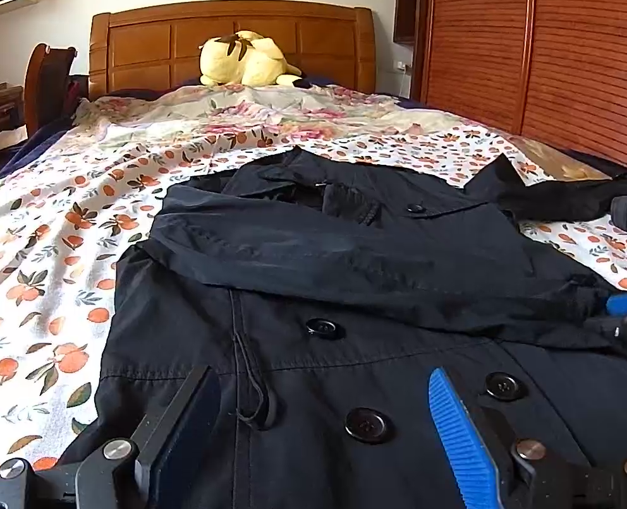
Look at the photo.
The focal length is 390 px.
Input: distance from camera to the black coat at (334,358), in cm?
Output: 23.6 cm
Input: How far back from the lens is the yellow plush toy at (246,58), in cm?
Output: 151.6 cm
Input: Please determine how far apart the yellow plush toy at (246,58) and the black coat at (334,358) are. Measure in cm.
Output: 160.0 cm
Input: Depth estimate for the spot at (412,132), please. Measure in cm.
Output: 101.7 cm
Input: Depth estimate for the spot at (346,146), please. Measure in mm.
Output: 811 mm
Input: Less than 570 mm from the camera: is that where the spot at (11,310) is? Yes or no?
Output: Yes
